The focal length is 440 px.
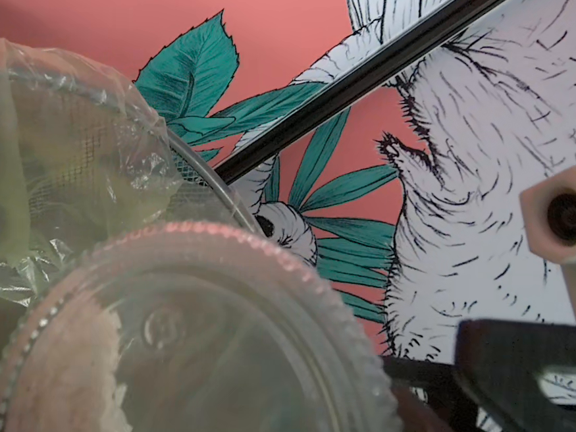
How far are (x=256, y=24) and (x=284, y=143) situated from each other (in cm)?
28.0

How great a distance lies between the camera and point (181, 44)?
1.584 feet

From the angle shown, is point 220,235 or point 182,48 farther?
point 182,48

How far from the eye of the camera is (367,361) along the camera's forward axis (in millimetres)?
88

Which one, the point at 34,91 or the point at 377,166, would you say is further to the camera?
the point at 377,166

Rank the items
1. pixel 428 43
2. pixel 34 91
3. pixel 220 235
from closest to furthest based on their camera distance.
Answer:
pixel 220 235 → pixel 34 91 → pixel 428 43

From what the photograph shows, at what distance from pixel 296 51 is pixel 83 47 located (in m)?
0.30

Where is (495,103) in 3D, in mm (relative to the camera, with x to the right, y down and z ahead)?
(266, -146, 657)

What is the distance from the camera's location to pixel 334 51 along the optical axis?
64.5 cm

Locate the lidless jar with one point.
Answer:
(193, 392)

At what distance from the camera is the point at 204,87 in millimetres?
577

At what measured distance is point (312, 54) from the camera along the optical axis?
62.9cm

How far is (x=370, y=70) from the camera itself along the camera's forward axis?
0.70m

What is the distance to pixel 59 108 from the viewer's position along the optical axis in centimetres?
18.1

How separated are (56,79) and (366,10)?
511 millimetres

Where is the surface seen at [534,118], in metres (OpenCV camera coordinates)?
(0.302, -0.121, 0.638)

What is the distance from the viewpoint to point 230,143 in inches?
29.63

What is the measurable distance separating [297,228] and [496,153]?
0.30m
